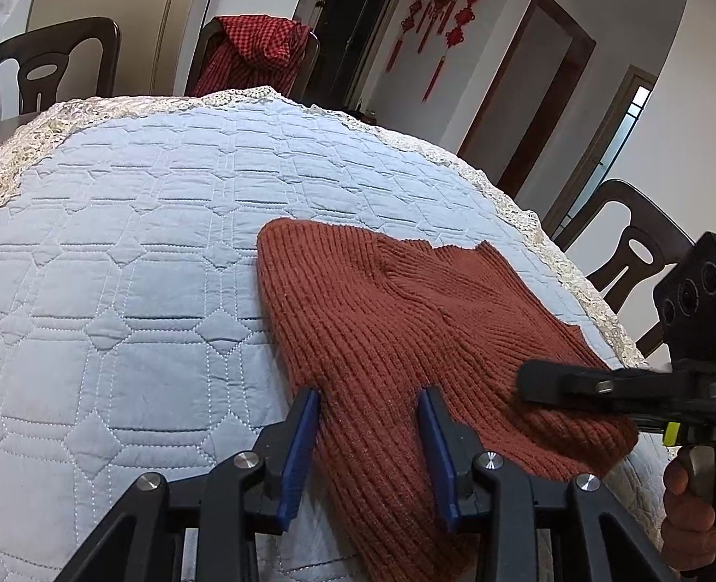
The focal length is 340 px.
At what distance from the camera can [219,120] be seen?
0.373 meters

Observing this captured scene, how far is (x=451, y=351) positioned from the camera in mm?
141

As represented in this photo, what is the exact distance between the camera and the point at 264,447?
8.2 centimetres

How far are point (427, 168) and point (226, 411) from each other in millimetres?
437

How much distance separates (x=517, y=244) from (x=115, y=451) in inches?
16.38

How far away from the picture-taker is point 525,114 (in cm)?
247.1

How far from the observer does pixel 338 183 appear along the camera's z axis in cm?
32.5

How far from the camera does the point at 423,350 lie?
0.138 metres

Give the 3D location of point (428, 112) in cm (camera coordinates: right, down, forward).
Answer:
(54.1, -140.5, 233.3)

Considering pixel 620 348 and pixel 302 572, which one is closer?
pixel 302 572

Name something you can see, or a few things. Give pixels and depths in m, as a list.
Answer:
- pale blue quilted table cover (114, 283): 0.153 m
- rust-red ribbed knit garment (404, 326): 0.148 m

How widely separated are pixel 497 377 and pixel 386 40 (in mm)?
3654

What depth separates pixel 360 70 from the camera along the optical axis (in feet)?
9.921

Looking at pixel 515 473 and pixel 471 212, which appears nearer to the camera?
pixel 515 473

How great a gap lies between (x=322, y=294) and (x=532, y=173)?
3145 mm

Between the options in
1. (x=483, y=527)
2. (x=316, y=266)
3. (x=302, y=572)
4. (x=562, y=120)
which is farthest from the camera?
(x=562, y=120)

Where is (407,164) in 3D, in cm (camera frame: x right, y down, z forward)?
(7.0, -18.0, 45.0)

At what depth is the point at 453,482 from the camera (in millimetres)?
69
